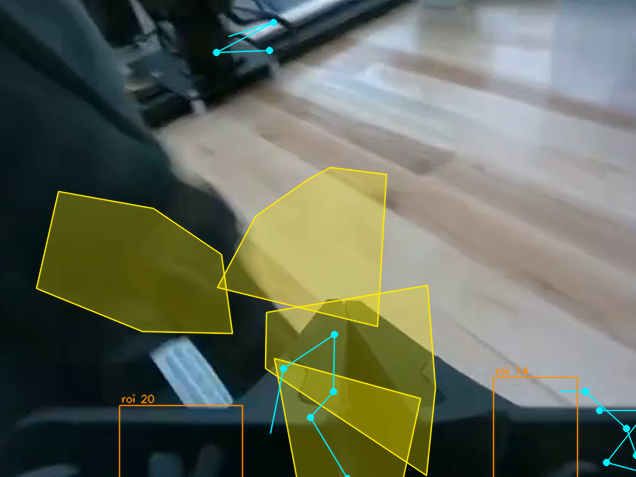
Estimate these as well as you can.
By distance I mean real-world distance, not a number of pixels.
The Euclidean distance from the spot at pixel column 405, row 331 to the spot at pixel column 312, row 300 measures 61 millimeters.
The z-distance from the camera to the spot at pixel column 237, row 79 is 517 millimeters.
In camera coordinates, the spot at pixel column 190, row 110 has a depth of 504 millimeters.
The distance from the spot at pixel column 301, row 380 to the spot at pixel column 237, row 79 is 505 millimeters.
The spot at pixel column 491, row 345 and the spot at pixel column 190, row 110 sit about 413 millimeters from each other.
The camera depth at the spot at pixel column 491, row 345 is 235 millimeters.
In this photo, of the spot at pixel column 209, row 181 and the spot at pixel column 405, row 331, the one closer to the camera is the spot at pixel column 405, row 331.
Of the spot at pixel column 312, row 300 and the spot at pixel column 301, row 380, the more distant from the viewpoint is the spot at pixel column 312, row 300.
